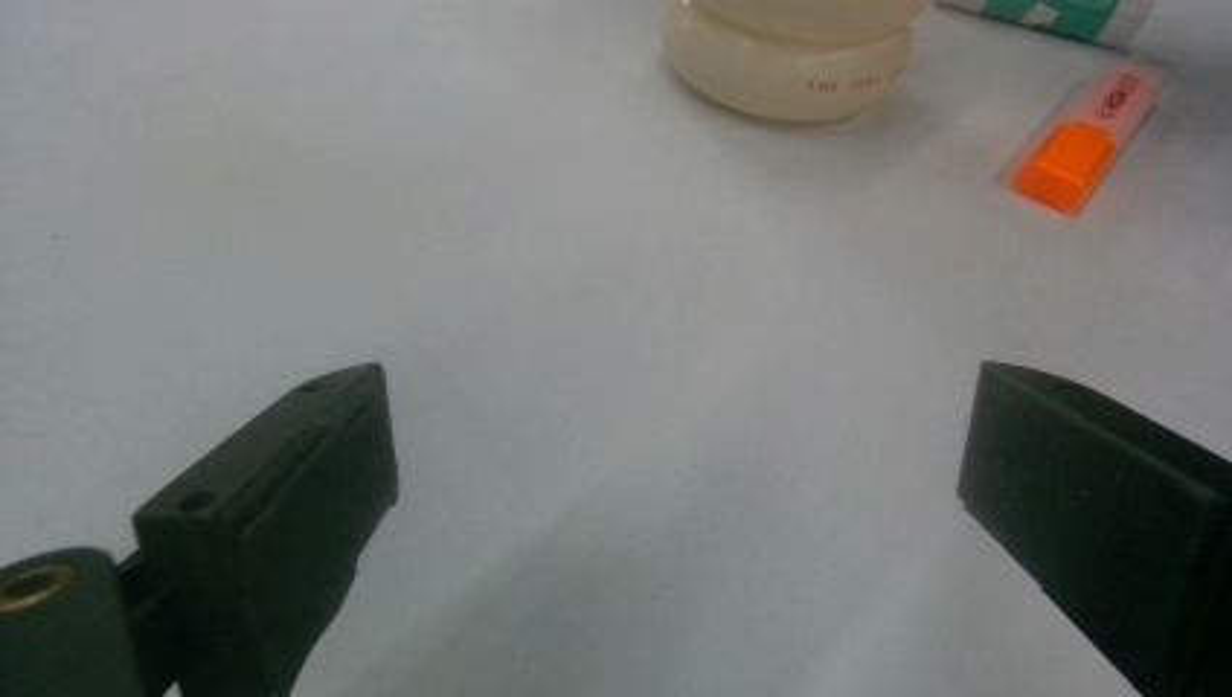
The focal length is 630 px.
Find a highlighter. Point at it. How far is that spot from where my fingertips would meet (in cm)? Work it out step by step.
Where the fingertips would meet: at (670, 390), depth ≈ 11.4 cm
Highlighter: at (1059, 175), depth ≈ 22.2 cm
Ahead = object depth - fingertip depth = 22.2 - 11.4 = 10.8 cm
Right of the fingertips ≈ 14.8 cm
Down from the fingertips ≈ -6.9 cm
Total distance = √(ahead² + right² + down²) = √(10.8² + 14.8² + (-6.9)²) = 19.6 cm
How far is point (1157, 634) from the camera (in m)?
0.063
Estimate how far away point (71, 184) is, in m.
0.202
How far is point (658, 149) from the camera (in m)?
0.236
